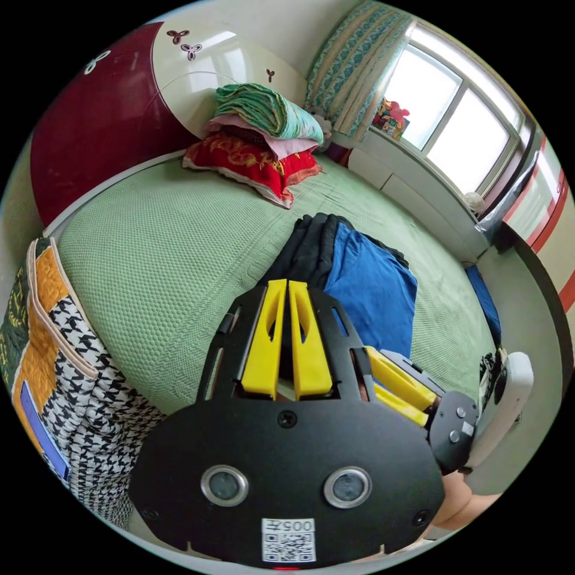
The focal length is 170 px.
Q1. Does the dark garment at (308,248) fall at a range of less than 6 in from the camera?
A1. Nope

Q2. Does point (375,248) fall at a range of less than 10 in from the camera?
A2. Nope

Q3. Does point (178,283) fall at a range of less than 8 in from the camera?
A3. Nope

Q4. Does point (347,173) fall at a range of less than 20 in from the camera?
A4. Nope

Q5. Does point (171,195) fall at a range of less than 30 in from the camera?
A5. Yep

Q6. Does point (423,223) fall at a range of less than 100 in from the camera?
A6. Yep

